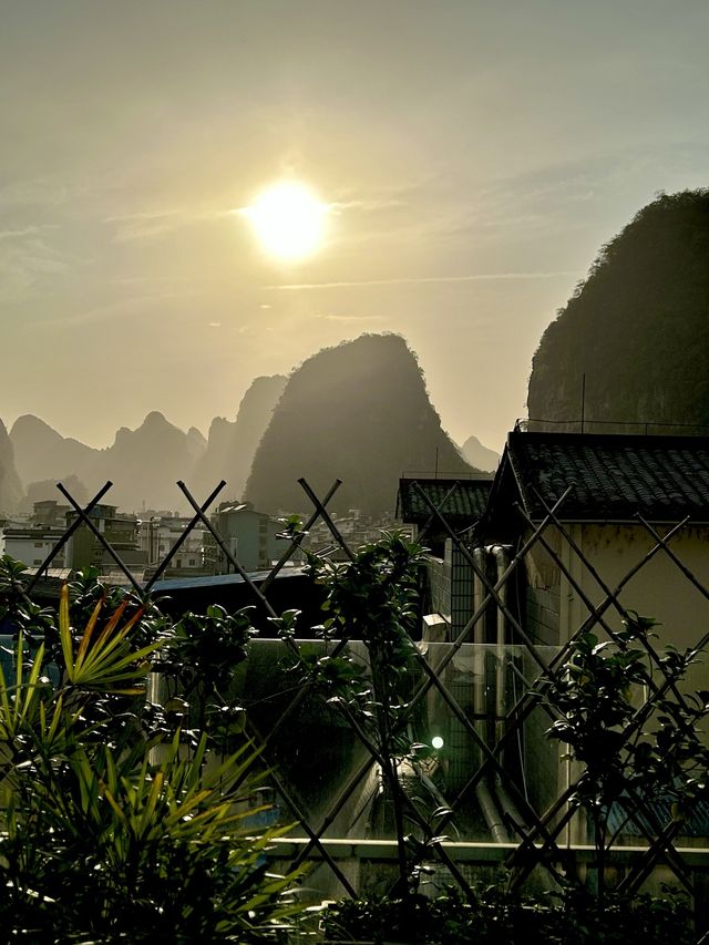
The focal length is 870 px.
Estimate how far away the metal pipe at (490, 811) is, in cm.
295.8
